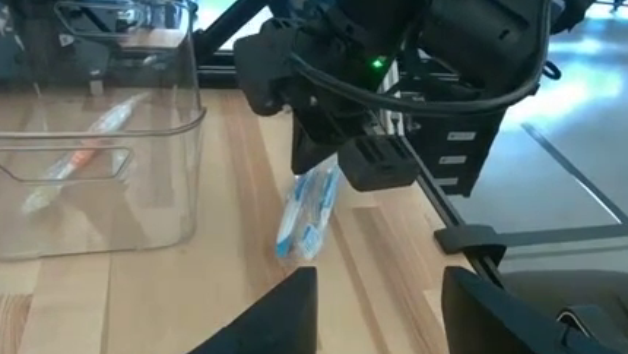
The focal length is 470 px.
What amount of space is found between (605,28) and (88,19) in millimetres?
4984

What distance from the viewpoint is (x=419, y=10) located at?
0.302 m

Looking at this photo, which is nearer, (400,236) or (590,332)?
(590,332)

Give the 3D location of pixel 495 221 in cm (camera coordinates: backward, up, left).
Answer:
(-174.7, -16.9, -69.0)

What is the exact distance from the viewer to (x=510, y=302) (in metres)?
0.083

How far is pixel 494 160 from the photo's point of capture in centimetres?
214.2

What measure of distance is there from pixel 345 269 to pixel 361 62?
0.502 feet

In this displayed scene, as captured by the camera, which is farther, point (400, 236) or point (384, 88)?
point (400, 236)

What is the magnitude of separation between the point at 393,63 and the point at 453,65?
0.049 m

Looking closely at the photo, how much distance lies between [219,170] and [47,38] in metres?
0.222

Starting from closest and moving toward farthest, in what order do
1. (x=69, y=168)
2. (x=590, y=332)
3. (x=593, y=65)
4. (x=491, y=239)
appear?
(x=590, y=332), (x=69, y=168), (x=491, y=239), (x=593, y=65)

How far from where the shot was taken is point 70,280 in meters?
0.324

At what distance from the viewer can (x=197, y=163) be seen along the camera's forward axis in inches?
13.11

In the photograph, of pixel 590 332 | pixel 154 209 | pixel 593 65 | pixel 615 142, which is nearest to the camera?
pixel 590 332

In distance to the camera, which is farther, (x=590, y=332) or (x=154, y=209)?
(x=154, y=209)

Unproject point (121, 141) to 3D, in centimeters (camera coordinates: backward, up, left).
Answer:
(-28.9, 2.1, 11.3)

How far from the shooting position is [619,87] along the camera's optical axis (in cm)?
312.4

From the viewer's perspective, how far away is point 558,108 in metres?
2.708

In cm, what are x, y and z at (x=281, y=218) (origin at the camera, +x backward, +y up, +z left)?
(-39.8, -3.5, 2.7)

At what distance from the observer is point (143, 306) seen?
12.31 inches

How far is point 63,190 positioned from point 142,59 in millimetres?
269

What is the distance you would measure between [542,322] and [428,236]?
0.335 meters

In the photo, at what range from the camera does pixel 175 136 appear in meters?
0.300
